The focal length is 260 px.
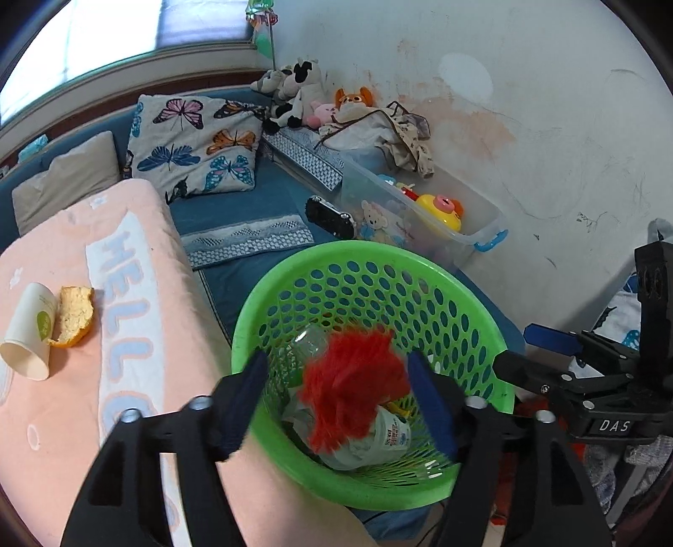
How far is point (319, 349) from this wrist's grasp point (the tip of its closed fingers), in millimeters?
180

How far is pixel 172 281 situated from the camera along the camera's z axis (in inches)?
9.07

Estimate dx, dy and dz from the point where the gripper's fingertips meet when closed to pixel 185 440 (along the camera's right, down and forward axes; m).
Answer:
(-0.041, 0.008, -0.077)

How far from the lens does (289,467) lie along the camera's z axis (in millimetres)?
135

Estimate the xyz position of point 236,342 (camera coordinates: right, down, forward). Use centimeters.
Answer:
(-7.7, 4.3, 18.6)

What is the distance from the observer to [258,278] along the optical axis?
64.4 centimetres

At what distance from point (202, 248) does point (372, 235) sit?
1.624 ft

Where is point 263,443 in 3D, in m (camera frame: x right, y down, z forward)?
(-0.047, 0.103, 0.143)

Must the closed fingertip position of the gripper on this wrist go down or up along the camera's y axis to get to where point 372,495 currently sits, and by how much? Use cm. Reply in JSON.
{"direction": "down", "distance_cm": 10.4}

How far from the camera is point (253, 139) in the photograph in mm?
954

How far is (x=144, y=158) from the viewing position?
697 millimetres

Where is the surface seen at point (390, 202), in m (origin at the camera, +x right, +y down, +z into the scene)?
(0.134, -0.206, 0.605)

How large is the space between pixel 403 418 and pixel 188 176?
3.265ft

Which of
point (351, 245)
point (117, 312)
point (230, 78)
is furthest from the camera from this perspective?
point (230, 78)

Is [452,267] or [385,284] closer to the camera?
[385,284]

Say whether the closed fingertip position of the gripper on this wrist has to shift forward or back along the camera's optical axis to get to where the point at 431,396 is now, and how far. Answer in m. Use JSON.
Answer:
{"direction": "back", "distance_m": 0.046}

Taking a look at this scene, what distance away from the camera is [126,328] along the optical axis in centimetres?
18.5

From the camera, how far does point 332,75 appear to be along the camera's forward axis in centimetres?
87.9

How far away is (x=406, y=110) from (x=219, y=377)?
942 millimetres

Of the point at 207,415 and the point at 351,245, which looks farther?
the point at 351,245

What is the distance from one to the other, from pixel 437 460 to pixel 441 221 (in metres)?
0.45

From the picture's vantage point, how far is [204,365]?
0.18 meters

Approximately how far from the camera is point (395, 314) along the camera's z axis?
353mm

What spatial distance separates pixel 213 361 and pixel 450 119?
0.86m

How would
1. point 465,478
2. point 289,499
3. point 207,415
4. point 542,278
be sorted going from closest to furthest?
1. point 465,478
2. point 207,415
3. point 289,499
4. point 542,278

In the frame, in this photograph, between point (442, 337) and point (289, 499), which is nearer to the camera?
point (289, 499)

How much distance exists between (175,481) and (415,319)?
1.075ft
